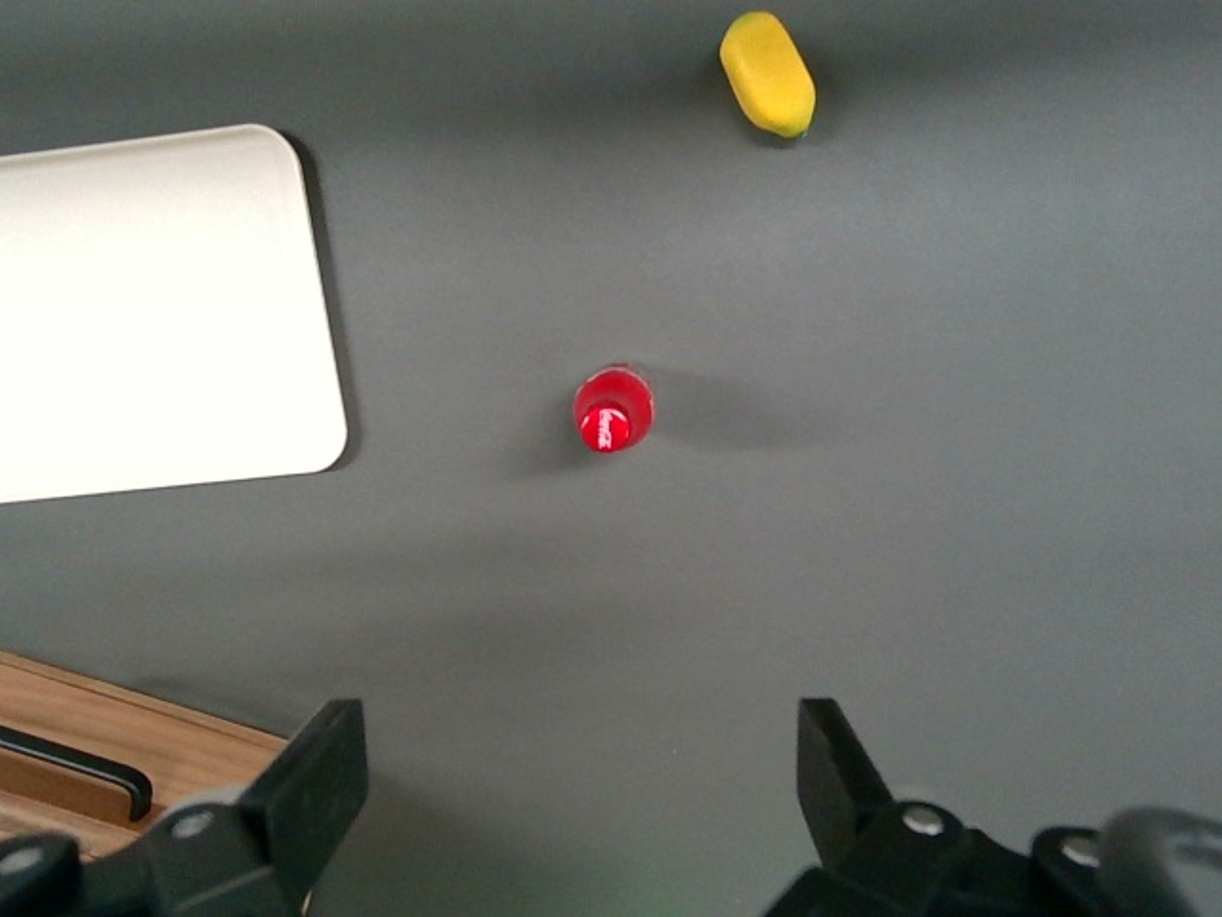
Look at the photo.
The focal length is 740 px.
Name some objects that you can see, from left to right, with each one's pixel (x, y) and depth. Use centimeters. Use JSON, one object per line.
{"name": "white tray", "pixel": [165, 321], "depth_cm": 58.2}
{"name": "wooden drawer box", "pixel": [184, 753], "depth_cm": 59.5}
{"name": "red bottle", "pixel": [613, 407], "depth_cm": 39.9}
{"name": "yellow mango", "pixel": [770, 81], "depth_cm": 48.9}

